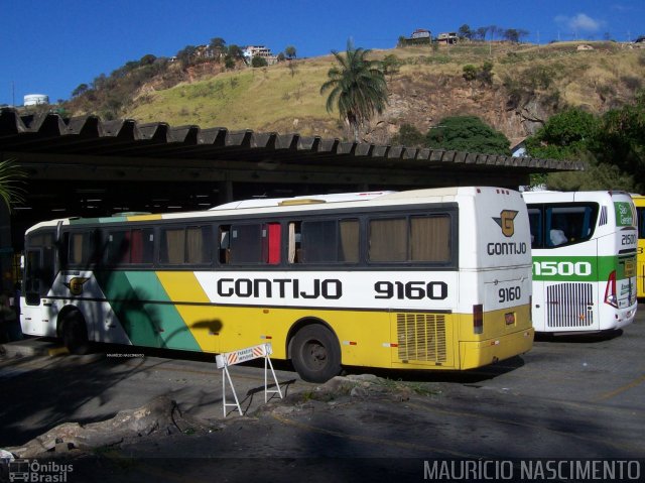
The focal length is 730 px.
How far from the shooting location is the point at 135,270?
14.9m

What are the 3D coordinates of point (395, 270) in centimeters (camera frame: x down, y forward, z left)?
(45, 1126, -113)

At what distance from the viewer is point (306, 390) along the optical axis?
10086mm

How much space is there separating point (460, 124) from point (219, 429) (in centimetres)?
7406

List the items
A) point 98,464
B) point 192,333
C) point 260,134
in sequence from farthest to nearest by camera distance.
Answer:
point 260,134, point 192,333, point 98,464

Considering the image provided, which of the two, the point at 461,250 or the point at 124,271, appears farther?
the point at 124,271

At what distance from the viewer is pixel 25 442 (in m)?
9.26

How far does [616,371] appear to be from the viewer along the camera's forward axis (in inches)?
489

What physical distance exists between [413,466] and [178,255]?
330 inches

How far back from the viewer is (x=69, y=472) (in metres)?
6.61

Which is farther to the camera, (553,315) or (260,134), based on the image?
(260,134)

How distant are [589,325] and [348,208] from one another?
6.08 m

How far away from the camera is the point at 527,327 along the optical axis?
1188 cm

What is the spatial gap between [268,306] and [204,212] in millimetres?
2437

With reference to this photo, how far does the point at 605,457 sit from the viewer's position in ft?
23.9

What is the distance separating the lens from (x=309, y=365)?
40.2ft

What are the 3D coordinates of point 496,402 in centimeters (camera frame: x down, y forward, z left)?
(220, 999, -238)

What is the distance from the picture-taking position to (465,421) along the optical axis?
344 inches

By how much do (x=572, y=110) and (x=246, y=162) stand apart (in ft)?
178

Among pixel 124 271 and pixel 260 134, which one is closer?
pixel 124 271

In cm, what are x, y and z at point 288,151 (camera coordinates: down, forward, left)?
(-256, 2088, 96)

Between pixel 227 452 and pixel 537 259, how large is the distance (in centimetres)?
986

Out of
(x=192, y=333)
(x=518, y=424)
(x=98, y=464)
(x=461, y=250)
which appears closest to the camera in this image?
(x=98, y=464)
